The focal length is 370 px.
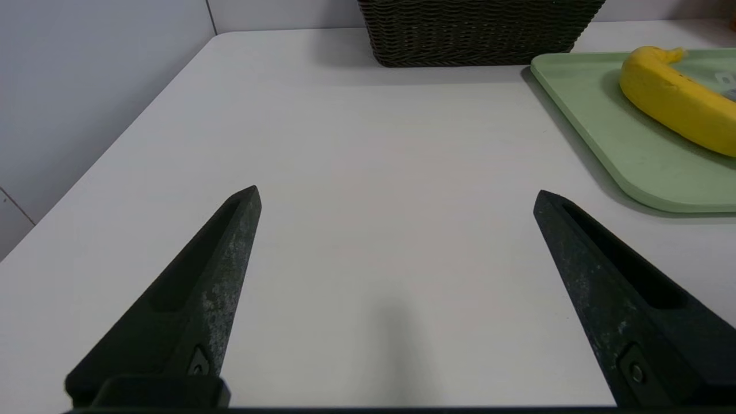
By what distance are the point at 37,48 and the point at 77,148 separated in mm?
86

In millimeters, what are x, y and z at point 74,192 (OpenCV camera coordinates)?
(-237, -14, 296)

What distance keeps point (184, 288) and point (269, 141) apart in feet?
0.919

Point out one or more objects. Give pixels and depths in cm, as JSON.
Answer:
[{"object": "banana", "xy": [678, 100], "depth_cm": 30.9}]

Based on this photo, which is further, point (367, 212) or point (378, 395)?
point (367, 212)

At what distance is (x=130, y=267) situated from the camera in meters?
0.236

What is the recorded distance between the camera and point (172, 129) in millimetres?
366

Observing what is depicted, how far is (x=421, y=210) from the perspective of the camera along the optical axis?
0.266m

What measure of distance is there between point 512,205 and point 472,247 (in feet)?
0.174

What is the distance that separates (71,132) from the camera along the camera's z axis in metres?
0.338

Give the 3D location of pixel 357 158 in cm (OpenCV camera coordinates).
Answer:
(-0.8, -4.3, 31.7)

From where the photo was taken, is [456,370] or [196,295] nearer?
[196,295]

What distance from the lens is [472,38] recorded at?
0.421 meters

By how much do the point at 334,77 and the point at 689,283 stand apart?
1.246ft

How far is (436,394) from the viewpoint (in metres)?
0.172

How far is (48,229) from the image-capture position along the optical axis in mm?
264

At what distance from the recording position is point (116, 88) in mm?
391

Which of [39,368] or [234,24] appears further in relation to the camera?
[234,24]
